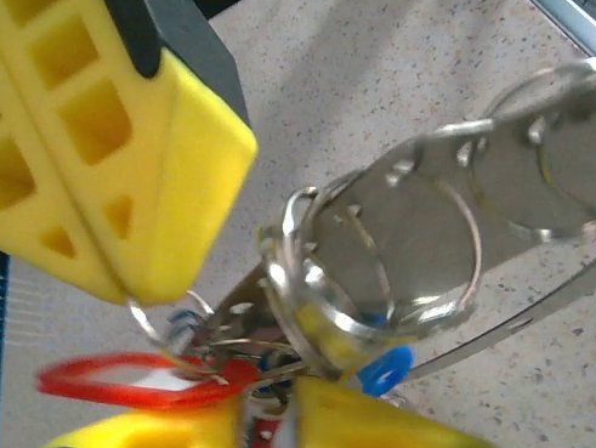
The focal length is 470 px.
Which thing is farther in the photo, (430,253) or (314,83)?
(314,83)

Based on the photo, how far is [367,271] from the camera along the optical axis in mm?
84

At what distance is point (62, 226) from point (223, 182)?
0.093 ft

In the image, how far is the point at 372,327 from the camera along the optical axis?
8.4 cm

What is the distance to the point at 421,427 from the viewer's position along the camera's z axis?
0.233ft

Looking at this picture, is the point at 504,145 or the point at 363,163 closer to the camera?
the point at 504,145

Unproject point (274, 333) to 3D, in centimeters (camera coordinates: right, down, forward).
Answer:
(-0.4, 2.0, 8.7)

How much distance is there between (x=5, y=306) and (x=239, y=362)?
2.451 feet

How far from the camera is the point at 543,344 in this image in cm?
20.6

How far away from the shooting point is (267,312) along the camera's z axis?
85 mm

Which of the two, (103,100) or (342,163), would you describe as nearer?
(103,100)

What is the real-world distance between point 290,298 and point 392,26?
27.7 centimetres

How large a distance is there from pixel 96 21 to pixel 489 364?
0.211 meters

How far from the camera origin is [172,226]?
0.245ft

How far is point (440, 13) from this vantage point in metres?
0.289

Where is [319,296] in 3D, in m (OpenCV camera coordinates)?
(0.004, 0.012, 0.081)

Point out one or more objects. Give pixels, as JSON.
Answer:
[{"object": "keyring", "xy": [199, 364]}]

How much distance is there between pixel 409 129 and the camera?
28.0cm
